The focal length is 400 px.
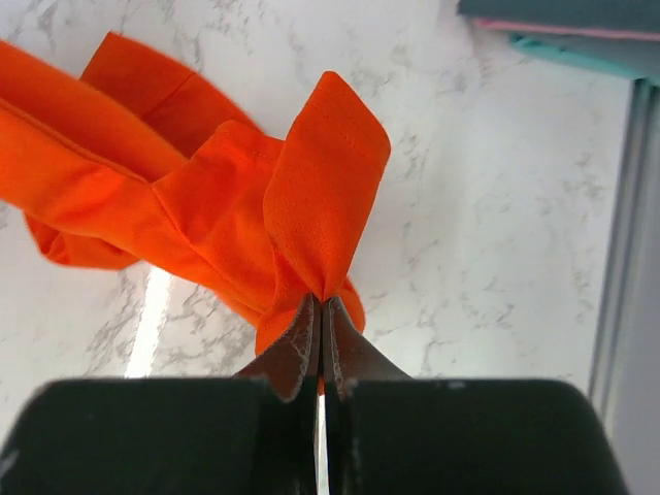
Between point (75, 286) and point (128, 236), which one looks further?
point (75, 286)

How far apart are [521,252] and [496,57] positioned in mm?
200

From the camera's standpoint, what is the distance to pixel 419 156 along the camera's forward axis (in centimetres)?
39.4

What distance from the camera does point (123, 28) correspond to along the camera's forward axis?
15.48 inches

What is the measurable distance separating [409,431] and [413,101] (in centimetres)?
40.9

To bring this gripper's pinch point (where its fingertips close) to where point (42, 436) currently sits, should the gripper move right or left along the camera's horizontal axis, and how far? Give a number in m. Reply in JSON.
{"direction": "left", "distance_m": 0.020}

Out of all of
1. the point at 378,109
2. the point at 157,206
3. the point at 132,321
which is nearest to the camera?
the point at 157,206

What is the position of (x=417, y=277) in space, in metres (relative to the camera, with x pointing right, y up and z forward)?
(0.084, -0.028, 0.383)

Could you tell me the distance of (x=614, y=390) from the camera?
391mm

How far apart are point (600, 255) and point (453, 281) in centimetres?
15.2

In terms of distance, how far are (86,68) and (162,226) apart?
0.828 feet

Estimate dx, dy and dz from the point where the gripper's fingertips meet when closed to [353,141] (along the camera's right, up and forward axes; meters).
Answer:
(0.012, 0.063, 0.010)

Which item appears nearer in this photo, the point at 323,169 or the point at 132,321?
the point at 323,169

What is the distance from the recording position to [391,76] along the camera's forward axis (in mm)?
401

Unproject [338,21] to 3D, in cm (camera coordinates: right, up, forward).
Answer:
(1.1, 22.9, 40.4)

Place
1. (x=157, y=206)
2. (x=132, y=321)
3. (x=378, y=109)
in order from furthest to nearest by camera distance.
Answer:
(x=378, y=109), (x=132, y=321), (x=157, y=206)

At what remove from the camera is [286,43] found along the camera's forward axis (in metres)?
0.399

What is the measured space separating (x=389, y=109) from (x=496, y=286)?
0.201 metres

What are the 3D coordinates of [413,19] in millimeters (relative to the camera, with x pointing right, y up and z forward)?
(86, 234, 408)

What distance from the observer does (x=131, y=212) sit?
0.229 m

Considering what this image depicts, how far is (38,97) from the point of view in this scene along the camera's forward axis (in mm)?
237

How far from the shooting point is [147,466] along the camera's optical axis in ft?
0.098

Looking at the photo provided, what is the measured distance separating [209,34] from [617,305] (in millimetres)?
485

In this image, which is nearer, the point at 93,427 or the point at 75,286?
the point at 93,427

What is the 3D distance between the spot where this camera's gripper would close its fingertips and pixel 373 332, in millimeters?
239

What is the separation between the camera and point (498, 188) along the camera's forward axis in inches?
15.55

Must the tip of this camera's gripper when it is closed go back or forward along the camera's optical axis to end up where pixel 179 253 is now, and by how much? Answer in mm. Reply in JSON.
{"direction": "forward", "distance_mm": 79}
